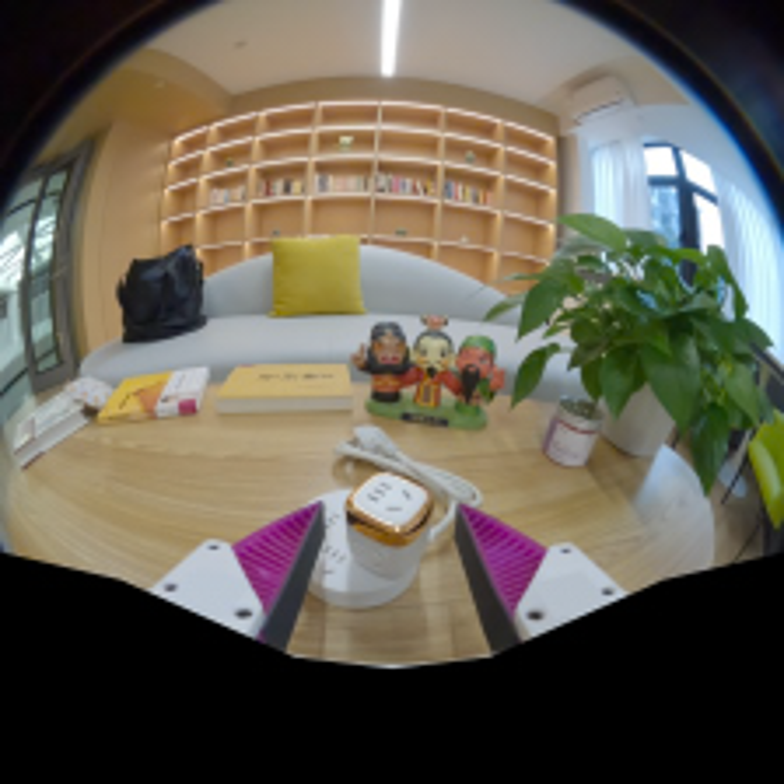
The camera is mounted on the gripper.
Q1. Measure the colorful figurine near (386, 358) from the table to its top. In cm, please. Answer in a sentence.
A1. In this pose, the height of the colorful figurine near (386, 358) is 11.3 cm.

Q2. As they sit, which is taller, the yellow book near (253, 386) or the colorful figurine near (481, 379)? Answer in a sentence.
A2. The one that's taller is the colorful figurine.

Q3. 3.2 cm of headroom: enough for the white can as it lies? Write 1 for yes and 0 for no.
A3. 0

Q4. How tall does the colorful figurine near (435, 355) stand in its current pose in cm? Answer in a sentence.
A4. The colorful figurine near (435, 355) stands 12.2 cm high.

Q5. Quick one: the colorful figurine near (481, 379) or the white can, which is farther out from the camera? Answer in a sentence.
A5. Out of the white can and the colorful figurine near (481, 379), the one further from the camera is the colorful figurine.

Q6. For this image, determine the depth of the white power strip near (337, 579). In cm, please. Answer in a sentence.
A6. From the lens, the white power strip near (337, 579) is about 17.1 cm away.

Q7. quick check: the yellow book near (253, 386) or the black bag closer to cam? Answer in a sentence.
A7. When the yellow book near (253, 386) and the black bag are compared by distance to the camera, the closer is the yellow book.

